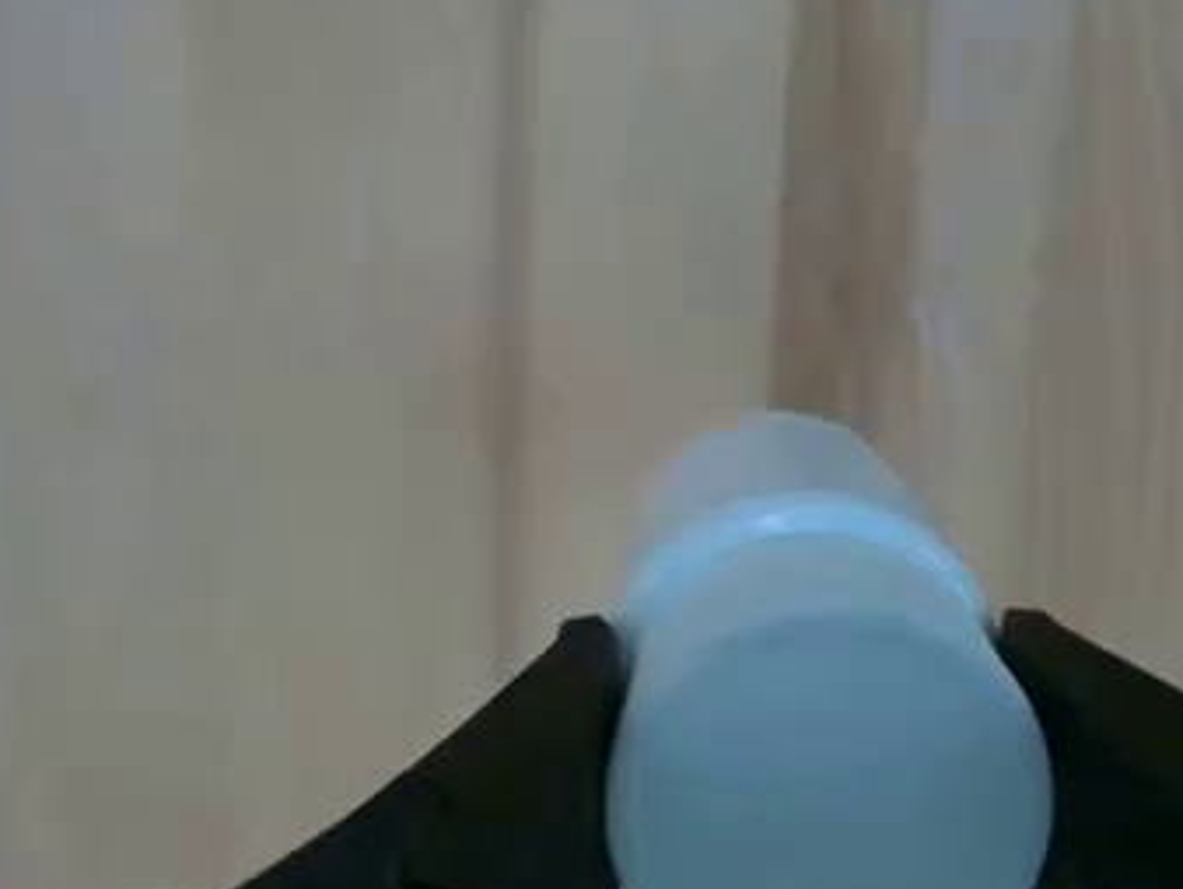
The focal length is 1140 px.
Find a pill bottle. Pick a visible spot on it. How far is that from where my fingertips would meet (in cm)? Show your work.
Where the fingertips would meet: pixel (797, 654), depth ~ 11.0 cm
Pill bottle: pixel (820, 733), depth ~ 8.3 cm
Ahead = object depth - fingertip depth = 8.3 - 11.0 = -2.7 cm
Right of the fingertips ~ -0.1 cm
Down from the fingertips ~ 0.1 cm
Distance = sqrt(ahead**2 + right**2 + down**2) = sqrt((-2.7)**2 + (-0.1)**2 + 0.1**2) = 2.7 cm
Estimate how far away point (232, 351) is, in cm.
18.4
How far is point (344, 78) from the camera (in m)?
0.176
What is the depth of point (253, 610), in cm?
19.4
